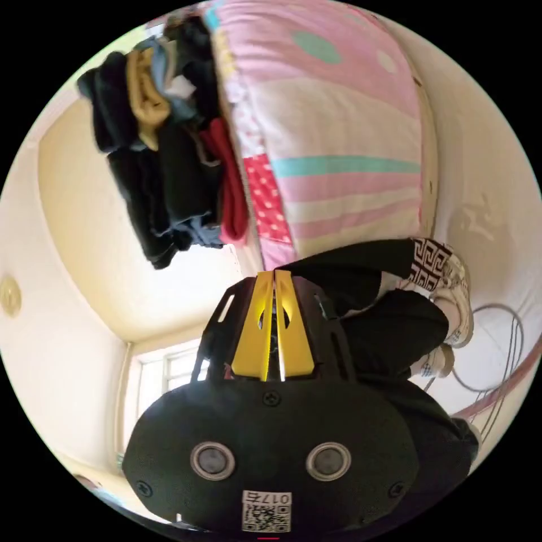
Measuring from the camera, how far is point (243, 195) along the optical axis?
24.2 cm

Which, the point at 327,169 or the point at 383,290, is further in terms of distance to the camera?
the point at 383,290

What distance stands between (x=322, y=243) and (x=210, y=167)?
215mm

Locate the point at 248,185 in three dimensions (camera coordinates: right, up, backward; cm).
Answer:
(-2.8, 12.4, -19.2)

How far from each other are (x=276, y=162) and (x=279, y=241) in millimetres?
104

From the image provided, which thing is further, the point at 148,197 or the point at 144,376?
the point at 144,376

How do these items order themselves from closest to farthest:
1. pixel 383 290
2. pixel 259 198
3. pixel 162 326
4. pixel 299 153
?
pixel 299 153 → pixel 259 198 → pixel 383 290 → pixel 162 326

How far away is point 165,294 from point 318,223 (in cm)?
262.8

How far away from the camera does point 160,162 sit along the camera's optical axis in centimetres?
20.2

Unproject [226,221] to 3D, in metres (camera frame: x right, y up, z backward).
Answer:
(-0.076, 0.097, -0.259)

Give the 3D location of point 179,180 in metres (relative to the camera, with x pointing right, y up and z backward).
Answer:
(-0.151, 0.160, -0.209)

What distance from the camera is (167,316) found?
7.718 feet

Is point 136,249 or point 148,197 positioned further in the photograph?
point 136,249

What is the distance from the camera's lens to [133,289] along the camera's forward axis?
1.886 m

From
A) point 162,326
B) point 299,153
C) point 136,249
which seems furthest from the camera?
point 162,326

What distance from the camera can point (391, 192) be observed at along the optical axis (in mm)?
185

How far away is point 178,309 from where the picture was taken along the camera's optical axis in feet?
7.763

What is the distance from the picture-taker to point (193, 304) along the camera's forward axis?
2419mm

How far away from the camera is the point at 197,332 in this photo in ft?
8.085

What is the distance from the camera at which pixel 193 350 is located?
7.839 ft

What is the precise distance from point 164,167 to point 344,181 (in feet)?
0.963

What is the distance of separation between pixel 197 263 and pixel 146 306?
1228 mm

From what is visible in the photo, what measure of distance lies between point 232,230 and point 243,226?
0.063 feet
